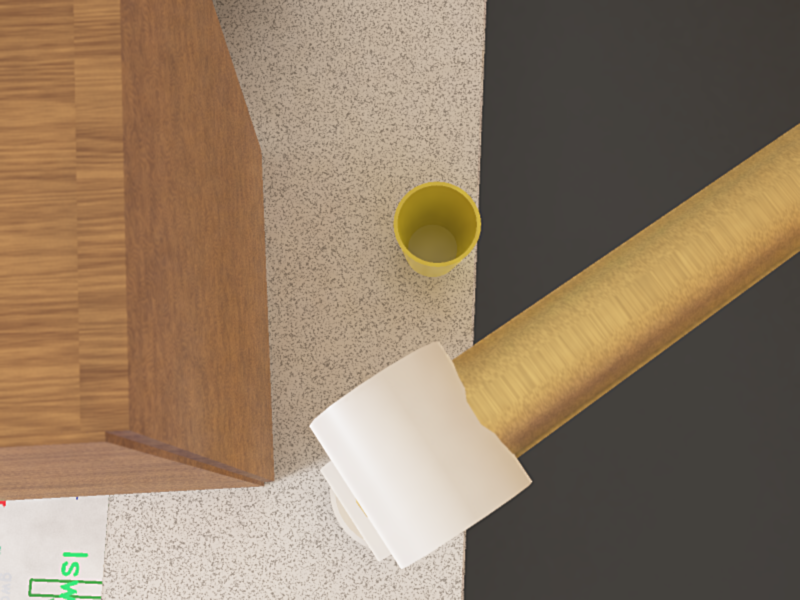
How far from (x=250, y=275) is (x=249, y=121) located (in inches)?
5.31

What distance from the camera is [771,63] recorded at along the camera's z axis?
6.109 feet

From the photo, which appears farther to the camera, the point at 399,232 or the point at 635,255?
the point at 399,232

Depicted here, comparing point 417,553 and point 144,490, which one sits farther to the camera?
point 144,490

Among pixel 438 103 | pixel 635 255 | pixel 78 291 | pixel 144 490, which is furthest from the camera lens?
pixel 438 103

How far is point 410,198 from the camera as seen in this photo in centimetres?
103.0

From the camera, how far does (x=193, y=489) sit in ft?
3.466

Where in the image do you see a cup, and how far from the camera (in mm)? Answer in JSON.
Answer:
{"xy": [436, 227], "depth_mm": 1115}

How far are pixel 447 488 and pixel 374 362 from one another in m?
0.516

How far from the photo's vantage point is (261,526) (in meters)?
1.077

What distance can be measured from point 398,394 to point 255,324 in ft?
1.324

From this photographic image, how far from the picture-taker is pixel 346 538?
3.531 feet

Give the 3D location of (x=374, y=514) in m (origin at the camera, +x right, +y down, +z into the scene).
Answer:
(-0.012, 0.098, 0.605)

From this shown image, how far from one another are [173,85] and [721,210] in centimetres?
28.2

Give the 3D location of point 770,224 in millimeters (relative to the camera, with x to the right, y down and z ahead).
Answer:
(190, -39, 679)

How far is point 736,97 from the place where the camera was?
185.3 centimetres

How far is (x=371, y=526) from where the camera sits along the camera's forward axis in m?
0.947

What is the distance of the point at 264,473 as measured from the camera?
39.04 inches
